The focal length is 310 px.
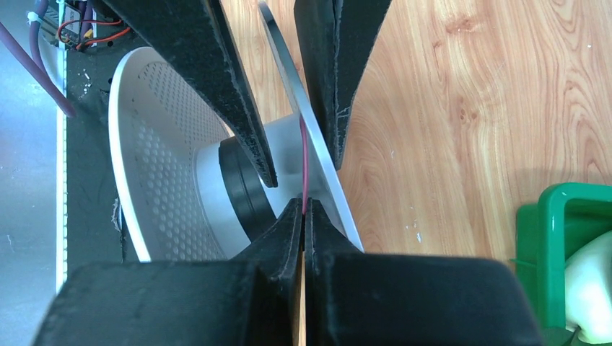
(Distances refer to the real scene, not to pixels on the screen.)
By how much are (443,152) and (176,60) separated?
0.880 feet

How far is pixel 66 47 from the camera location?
32.4 cm

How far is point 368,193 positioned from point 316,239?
0.202m

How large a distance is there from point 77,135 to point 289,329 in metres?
0.338

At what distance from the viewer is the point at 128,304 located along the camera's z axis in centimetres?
3.2

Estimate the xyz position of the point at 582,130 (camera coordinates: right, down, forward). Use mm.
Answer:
(256, -38, 281)

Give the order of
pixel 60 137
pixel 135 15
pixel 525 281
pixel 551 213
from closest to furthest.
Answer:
pixel 135 15
pixel 551 213
pixel 525 281
pixel 60 137

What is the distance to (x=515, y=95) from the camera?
0.950 ft

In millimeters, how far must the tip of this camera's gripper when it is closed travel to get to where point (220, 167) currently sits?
40

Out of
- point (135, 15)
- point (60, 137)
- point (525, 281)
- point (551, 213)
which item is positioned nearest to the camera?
point (135, 15)

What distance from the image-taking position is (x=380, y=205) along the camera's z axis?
11.23 inches

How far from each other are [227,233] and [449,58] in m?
0.271

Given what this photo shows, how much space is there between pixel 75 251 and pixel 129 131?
0.846 feet

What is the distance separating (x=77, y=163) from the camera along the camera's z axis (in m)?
0.304

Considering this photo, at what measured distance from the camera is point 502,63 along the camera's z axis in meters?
0.294

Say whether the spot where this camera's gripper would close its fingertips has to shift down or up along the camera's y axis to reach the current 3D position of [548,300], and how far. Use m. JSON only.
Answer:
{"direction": "down", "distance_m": 0.070}

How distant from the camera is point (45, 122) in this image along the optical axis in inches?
12.36

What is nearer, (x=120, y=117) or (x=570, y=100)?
(x=120, y=117)

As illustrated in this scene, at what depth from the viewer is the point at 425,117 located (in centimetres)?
29.3

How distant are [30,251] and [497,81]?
0.479 meters

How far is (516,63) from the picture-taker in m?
0.293

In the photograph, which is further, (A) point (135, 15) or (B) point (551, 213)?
(B) point (551, 213)

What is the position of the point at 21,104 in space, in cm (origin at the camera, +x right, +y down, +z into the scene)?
(-29.2, -6.9, 31.8)

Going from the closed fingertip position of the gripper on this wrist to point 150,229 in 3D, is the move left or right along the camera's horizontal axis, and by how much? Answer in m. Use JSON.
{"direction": "left", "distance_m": 0.046}

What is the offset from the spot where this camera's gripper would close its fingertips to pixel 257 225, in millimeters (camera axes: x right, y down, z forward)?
(-16, 9, 3)

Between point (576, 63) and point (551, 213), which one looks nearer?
point (551, 213)

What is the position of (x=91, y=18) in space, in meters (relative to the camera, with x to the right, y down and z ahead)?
(-0.224, -0.162, 0.325)
